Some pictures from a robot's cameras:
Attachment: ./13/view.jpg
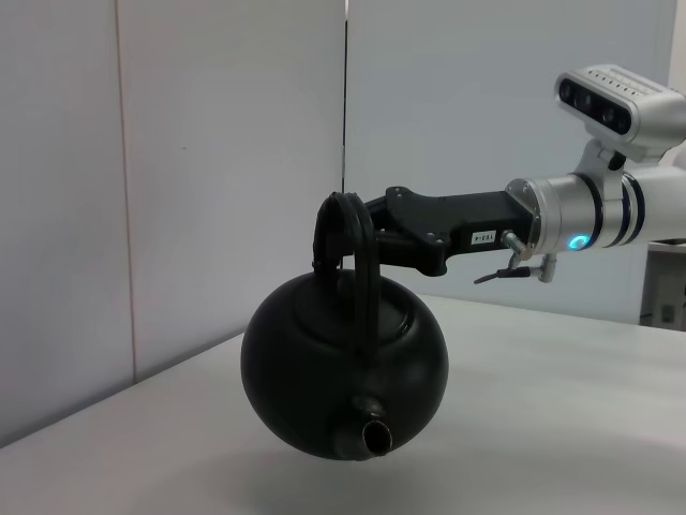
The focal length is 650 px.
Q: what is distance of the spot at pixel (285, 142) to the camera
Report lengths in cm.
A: 79.2
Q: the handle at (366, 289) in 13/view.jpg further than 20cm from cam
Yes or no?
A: Yes
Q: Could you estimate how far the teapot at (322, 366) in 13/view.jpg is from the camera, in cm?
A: 36.0
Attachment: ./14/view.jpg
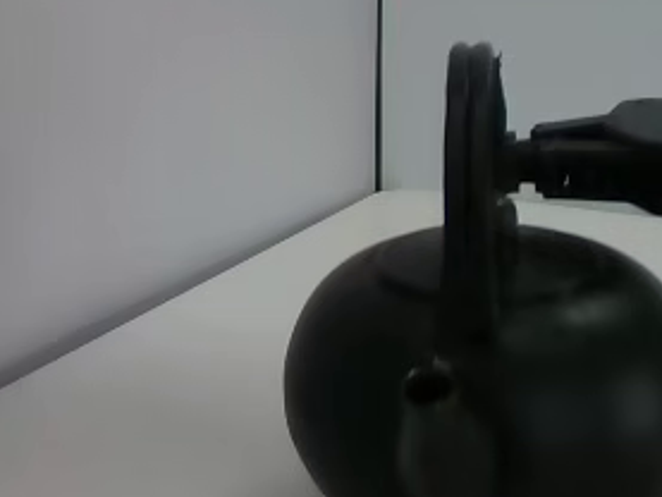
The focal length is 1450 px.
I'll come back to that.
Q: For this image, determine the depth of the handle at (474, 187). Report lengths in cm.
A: 43.7
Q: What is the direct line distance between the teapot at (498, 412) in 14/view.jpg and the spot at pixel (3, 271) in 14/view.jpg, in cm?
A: 28.4
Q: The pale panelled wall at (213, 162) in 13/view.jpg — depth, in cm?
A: 67.5
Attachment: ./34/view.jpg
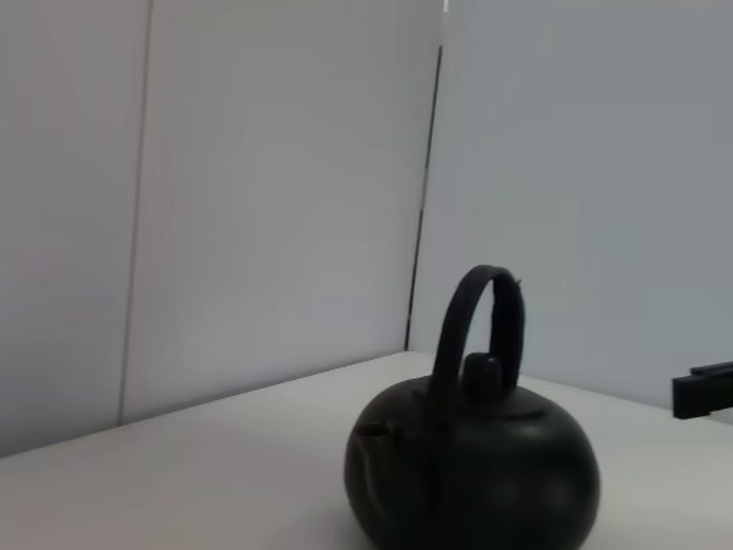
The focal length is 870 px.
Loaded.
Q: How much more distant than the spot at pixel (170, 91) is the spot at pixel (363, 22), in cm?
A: 18.7
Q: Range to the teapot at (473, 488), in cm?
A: 41.6
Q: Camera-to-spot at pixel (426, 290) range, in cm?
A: 97.5
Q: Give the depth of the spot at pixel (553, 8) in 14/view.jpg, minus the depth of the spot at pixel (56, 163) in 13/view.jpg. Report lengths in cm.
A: 38.2
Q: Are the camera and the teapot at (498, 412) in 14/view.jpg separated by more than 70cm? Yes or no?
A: No
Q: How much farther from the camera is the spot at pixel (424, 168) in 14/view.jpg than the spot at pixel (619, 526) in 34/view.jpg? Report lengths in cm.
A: 41.2
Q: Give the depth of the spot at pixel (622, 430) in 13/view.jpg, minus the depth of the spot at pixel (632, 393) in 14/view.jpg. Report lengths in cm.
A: 8.6
